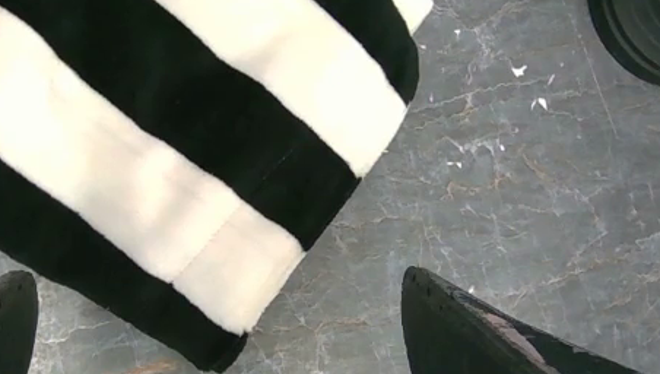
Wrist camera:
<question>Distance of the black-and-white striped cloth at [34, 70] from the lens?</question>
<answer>29.3 centimeters</answer>
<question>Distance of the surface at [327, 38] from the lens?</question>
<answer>34.0 centimeters</answer>
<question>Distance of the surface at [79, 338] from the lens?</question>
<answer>31.0 centimeters</answer>
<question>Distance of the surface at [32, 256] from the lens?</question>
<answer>28.9 centimeters</answer>
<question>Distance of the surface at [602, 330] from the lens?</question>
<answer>40.9 centimeters</answer>
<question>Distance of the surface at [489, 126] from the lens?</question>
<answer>40.7 centimeters</answer>
